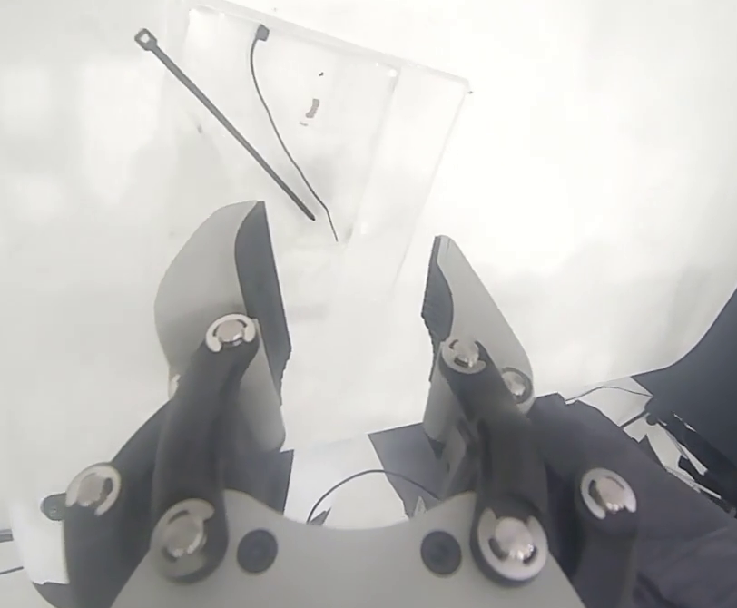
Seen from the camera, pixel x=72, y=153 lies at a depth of 0.138m.
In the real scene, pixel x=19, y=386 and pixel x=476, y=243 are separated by 0.234m, point to point.
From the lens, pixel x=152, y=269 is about 0.175m away.
